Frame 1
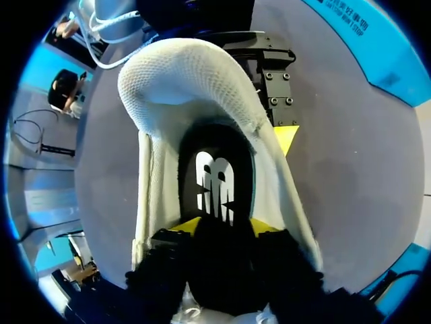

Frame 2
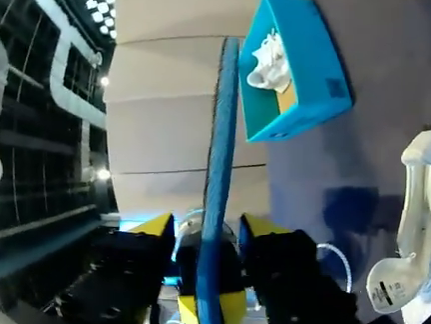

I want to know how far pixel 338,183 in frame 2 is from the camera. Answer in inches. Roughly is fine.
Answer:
Approximately 17 inches.
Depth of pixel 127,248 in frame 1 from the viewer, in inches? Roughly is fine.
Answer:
Around 6 inches.
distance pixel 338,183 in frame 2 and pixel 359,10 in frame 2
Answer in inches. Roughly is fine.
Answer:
approx 15 inches
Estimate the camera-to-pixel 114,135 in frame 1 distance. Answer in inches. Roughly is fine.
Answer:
Somewhere near 7 inches.
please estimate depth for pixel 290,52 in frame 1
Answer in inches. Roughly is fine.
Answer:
3 inches, roughly.
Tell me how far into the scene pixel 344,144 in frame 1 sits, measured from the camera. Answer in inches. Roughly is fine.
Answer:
It's about 5 inches away.
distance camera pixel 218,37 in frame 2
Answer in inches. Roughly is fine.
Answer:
Close to 78 inches.
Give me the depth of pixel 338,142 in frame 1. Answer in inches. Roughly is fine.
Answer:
About 5 inches from the camera.
